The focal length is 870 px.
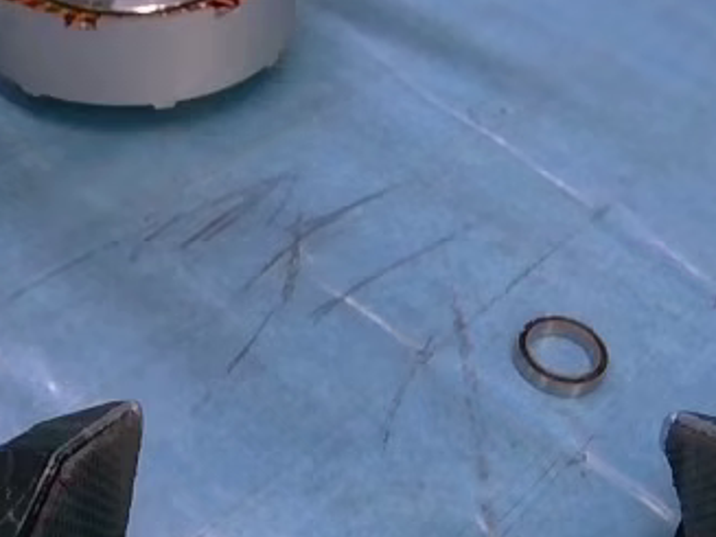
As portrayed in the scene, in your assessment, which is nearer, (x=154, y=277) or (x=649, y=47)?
(x=154, y=277)

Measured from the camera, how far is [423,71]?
0.263 m

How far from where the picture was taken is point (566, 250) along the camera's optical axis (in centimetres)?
21.4

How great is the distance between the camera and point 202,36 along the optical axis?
22.3cm

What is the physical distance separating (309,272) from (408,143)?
0.057 m

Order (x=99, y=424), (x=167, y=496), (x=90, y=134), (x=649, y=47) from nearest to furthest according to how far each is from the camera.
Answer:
1. (x=99, y=424)
2. (x=167, y=496)
3. (x=90, y=134)
4. (x=649, y=47)

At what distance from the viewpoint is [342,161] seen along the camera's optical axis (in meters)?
0.230

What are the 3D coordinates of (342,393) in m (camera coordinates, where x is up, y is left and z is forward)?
(-0.026, 0.003, 0.178)

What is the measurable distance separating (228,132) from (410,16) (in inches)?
3.30

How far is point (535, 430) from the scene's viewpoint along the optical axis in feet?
0.576

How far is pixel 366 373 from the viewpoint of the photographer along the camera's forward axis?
0.596ft

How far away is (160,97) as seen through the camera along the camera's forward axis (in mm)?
226

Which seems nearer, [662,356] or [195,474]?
[195,474]

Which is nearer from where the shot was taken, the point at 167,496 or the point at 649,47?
the point at 167,496

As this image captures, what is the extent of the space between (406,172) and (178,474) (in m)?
0.104

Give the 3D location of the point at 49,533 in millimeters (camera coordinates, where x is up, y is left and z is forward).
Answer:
(-22, 26, 69)

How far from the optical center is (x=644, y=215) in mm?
226

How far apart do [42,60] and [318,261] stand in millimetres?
89

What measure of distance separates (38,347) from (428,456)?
0.277 feet

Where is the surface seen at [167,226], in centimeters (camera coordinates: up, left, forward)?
(1.0, 4.6, 20.6)

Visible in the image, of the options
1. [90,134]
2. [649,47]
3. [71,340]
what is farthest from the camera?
[649,47]

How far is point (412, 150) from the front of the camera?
23.6 cm
